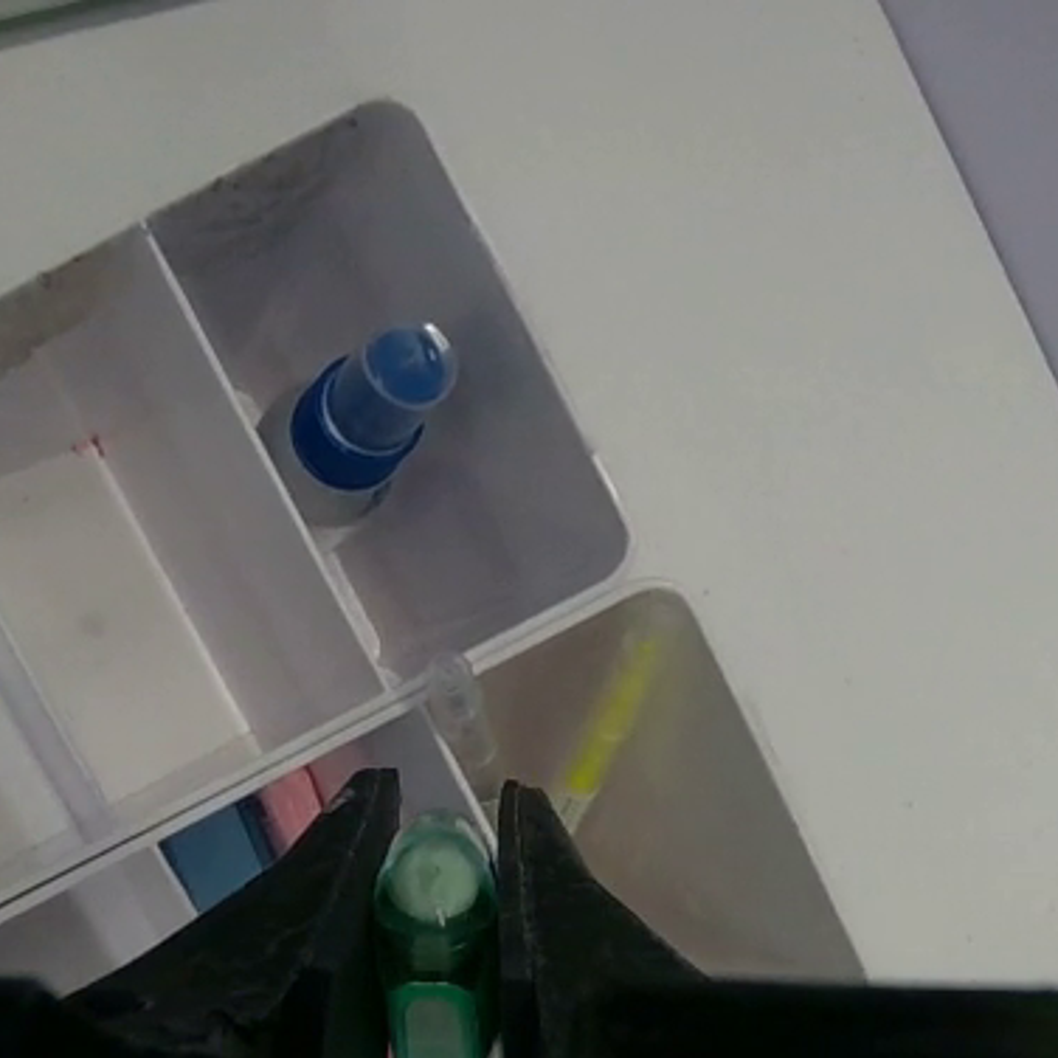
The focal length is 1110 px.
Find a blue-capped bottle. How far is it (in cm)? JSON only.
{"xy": [339, 434], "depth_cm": 20.4}
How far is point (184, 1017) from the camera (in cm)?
7.1
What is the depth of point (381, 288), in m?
0.22
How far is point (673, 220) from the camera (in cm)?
38.3
